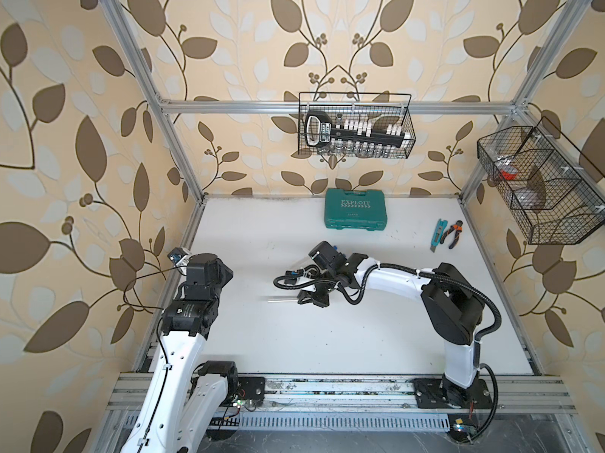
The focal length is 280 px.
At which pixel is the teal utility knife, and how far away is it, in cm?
(438, 231), 109.5 cm
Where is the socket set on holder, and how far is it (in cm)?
(319, 126), 84.7 cm
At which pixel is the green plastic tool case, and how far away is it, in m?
(365, 208), 1.125 m
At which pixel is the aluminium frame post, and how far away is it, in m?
(518, 107), 0.910 m
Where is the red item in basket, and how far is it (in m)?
(509, 172), 0.821 m
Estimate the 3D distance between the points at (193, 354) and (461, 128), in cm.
107.8
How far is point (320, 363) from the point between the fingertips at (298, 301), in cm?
18.5
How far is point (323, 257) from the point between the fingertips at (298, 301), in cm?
21.2
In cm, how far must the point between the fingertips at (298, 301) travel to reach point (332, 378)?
23.2
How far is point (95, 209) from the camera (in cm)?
69.4
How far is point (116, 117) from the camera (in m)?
0.77
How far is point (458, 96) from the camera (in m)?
0.92
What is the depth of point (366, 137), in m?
0.84
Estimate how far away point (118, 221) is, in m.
0.79
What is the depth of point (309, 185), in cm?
122.2
